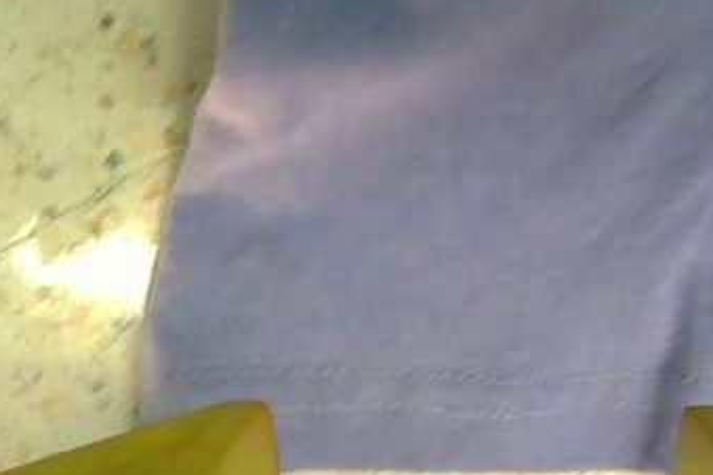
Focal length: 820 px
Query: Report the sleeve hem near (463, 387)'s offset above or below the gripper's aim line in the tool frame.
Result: Down by 1.5 inches
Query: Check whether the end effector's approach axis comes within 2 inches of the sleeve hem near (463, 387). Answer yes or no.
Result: Yes
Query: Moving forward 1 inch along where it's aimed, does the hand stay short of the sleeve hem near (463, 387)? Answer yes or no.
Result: Yes
